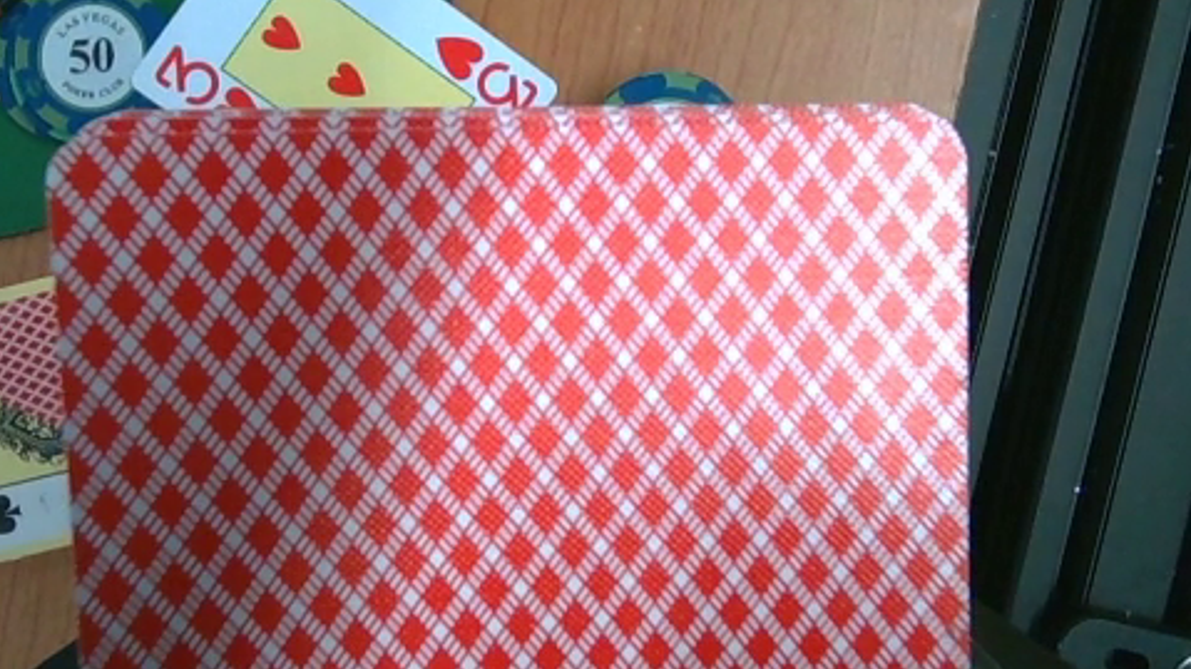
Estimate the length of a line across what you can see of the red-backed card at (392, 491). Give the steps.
True size ≈ 6.6 cm
Endpoints: (73, 494), (965, 487)
Apparent size = sqrt((965 - 73)^2 + (494 - 487)^2) = 892 px
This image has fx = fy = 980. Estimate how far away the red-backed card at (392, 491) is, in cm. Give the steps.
Depth = focal length * true size / apparent size = 980 * 6.6 / 892 = 7.3 cm
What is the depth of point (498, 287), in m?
0.070
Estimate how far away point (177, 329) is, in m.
0.069
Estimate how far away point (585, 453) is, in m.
0.071
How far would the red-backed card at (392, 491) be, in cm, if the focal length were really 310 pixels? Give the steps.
Depth = focal length * true size / apparent size = 310 * 6.6 / 892 = 2.3 cm
